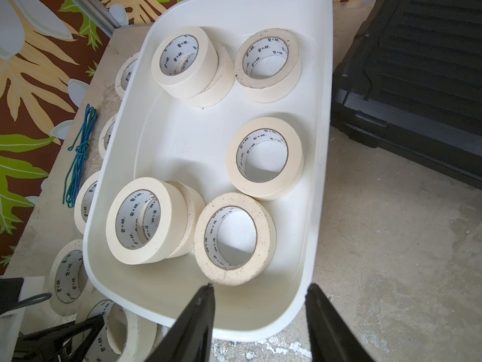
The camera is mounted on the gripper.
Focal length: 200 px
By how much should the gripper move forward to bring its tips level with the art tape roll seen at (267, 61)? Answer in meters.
about 0.377 m

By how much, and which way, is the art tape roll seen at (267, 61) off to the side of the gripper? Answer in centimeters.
right by 1.6 cm

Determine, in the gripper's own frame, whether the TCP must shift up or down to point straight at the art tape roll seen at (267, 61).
up

